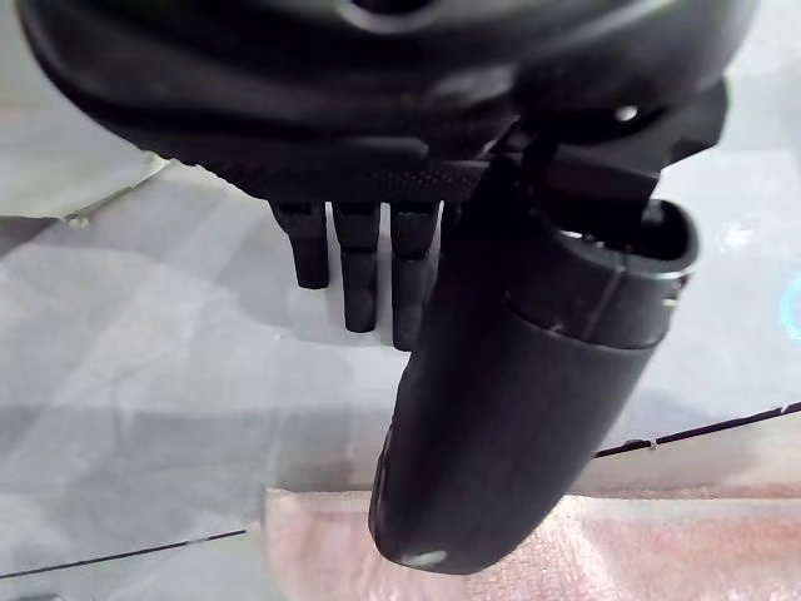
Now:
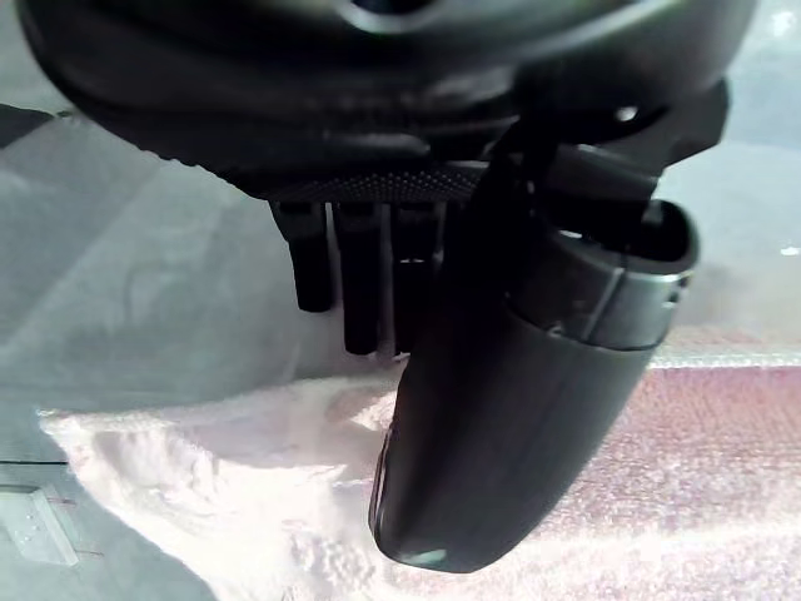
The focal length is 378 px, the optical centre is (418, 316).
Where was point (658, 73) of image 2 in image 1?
on the gripper
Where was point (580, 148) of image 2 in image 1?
on the gripper
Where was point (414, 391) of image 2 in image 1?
on the gripper
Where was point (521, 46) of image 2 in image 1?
on the gripper
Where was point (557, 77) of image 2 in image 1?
on the gripper
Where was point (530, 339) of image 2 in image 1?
on the gripper
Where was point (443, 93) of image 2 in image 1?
on the gripper
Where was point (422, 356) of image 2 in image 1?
on the gripper
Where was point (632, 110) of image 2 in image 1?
on the gripper
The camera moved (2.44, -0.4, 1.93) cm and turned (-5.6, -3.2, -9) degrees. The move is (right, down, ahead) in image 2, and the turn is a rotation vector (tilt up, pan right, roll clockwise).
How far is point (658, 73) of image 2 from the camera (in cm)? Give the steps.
In image 1: it moves with the camera, so can't triangulate
Depth by eye ≈ 3.7 cm
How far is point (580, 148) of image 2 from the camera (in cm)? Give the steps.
In image 1: it moves with the camera, so can't triangulate
Depth by eye ≈ 4.5 cm
